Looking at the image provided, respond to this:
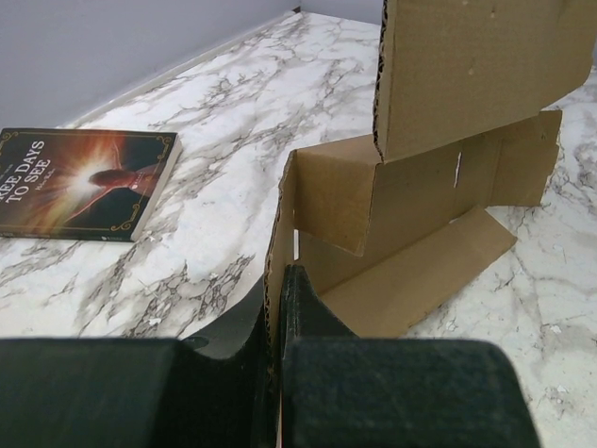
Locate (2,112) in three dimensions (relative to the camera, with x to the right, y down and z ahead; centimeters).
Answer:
(-34.9, -13.1, 43.7)

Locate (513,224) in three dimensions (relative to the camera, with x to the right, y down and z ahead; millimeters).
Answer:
(194, 0, 328)

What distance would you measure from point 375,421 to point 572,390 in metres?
0.275

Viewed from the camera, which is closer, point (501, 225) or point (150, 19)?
point (501, 225)

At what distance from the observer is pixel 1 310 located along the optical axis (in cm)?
28.7

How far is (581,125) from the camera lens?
432 mm

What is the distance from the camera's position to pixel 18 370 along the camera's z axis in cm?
3.2

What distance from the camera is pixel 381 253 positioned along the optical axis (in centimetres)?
25.9

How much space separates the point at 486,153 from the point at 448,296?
124mm

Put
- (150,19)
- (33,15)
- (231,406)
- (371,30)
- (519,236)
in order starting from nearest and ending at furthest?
(231,406) < (519,236) < (33,15) < (150,19) < (371,30)

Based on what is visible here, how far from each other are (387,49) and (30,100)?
0.498 m

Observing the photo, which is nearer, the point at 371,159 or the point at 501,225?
the point at 371,159

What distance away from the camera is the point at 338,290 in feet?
0.798

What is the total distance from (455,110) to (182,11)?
56.3 cm

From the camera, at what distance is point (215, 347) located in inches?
2.72

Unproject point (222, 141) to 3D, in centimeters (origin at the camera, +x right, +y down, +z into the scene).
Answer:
(-9.0, -9.8, 43.8)

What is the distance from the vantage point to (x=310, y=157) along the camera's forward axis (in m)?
0.165

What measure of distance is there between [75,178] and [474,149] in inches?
14.92

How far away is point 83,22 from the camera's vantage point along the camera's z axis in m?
0.471

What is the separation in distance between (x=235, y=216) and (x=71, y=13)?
1.154 feet

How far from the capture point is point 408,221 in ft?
0.869

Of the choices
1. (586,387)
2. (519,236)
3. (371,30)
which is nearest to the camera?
(586,387)

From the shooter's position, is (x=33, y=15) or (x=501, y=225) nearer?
(x=501, y=225)
